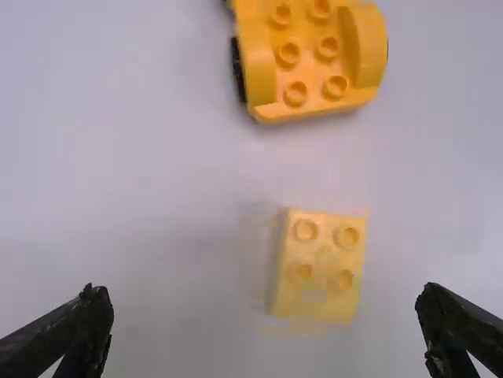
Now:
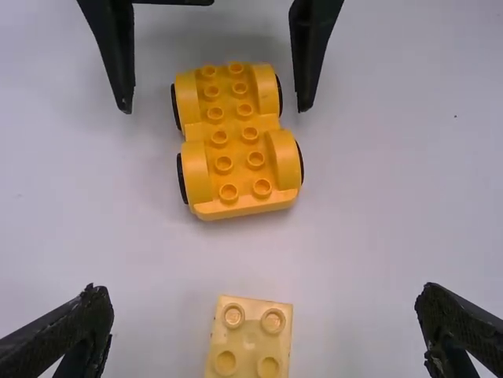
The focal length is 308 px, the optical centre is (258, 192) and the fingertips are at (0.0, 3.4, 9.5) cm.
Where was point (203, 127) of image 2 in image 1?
[260, 0]
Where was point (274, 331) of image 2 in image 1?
[349, 246]
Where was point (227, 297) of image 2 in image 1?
[298, 213]
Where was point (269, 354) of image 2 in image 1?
[344, 267]
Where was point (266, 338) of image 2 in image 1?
[340, 252]
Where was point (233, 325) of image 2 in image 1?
[306, 240]
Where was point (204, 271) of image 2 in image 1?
[264, 180]
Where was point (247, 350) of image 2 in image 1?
[322, 263]
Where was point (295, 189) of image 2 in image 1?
[376, 87]
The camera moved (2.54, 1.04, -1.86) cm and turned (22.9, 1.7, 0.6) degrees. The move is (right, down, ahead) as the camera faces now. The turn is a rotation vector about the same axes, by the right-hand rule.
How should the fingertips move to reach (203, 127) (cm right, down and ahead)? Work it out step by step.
Same point in image 1: (260, 0)
Lens distortion: small
With the camera's turn undone = (260, 0) rotated by (-22.9, -1.7, -0.6) degrees = (250, 143)
Parallax in x = 250 - 203 = 47 px
Pixels from centre = 250 - 258 = -8 px
Depth = (focal length · move right - pixels from centre · move ahead) / parallax = (308 · 2.54 - (-8) · (-1.86)) / 47 = (782.32 - 14.88) / 47 = 767.44 / 47 = 16.3 cm
Right of the camera = (x - centre x) · depth / focal length = (203 - 258) · 16.3 / 308 = -2.9 cm
Down from the camera = (y - centre y) · depth / focal length = (127 - 192) · 16.3 / 308 = -3.4 cm
From the fingertips = (right, down, depth) - fingertips = (-2.9, -3.4, 16.3) - (0.0, 3.4, 9.5) = (-2.9, -6.8, 6.8) cm
Would closing now pinch that exact spot? no
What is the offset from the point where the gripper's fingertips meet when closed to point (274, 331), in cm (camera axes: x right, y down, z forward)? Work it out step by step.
Same point in image 1: (349, 246)
Lens distortion: small
With the camera's turn undone = (349, 246) rotated by (-22.9, -1.7, -0.6) degrees = (355, 388)
Parallax in x = 355 - 274 = 81 px
Pixels from centre = 355 - 258 = 97 px
Depth = (focal length · move right - pixels from centre · move ahead) / parallax = (308 · 2.54 - 97 · (-1.86)) / 81 = (782.32 - (-180.42)) / 81 = 962.74 / 81 = 11.9 cm
Right of the camera = (x - centre x) · depth / focal length = (274 - 258) · 11.9 / 308 = 0.6 cm
Down from the camera = (y - centre y) · depth / focal length = (331 - 192) · 11.9 / 308 = 5.4 cm
From the fingertips = (right, down, depth) - fingertips = (0.6, 5.4, 11.9) - (0.0, 3.4, 9.5) = (0.6, 2.0, 2.4) cm
Would closing now pinch that exact spot? no
